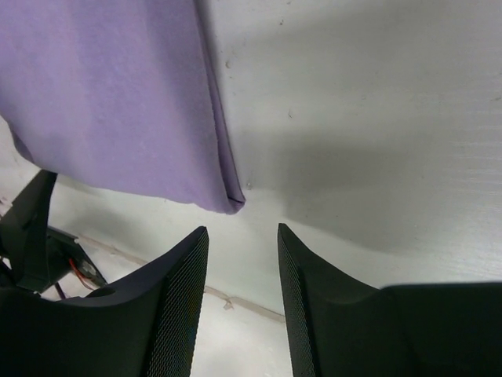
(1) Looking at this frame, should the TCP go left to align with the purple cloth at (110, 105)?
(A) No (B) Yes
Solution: (B) Yes
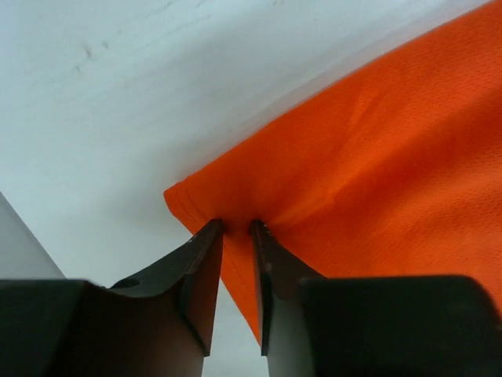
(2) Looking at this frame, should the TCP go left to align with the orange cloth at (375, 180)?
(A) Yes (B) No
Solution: (B) No
